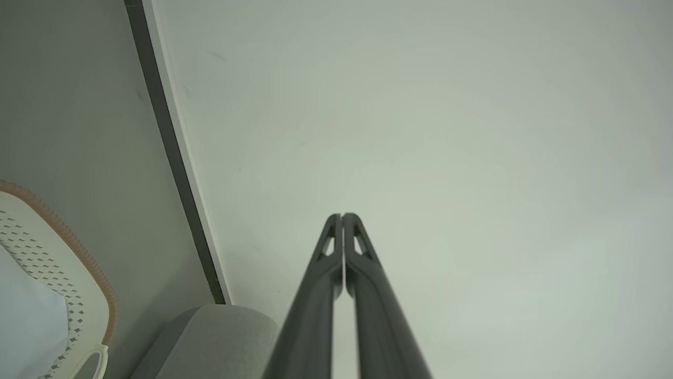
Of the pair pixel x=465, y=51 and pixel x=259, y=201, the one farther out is pixel x=259, y=201.
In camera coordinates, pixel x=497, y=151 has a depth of 66.3 cm.
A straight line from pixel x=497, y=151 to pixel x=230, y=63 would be 70.0 cm long.
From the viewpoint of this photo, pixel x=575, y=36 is 52.9 cm away.
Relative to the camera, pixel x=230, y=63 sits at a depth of 59.4 cm.
